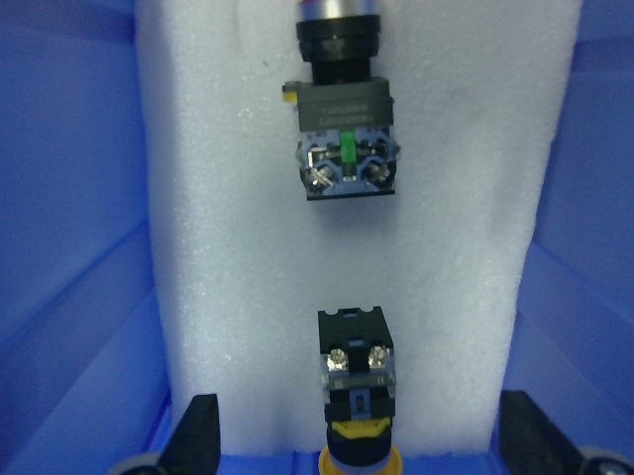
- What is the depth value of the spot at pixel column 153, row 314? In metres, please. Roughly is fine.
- 0.21m
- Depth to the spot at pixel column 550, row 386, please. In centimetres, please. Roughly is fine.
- 19cm
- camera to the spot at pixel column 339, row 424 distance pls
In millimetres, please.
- 183mm
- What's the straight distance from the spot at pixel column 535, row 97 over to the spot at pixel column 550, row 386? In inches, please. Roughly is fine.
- 5in
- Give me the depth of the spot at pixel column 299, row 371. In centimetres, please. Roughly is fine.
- 22cm
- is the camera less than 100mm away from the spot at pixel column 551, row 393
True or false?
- False
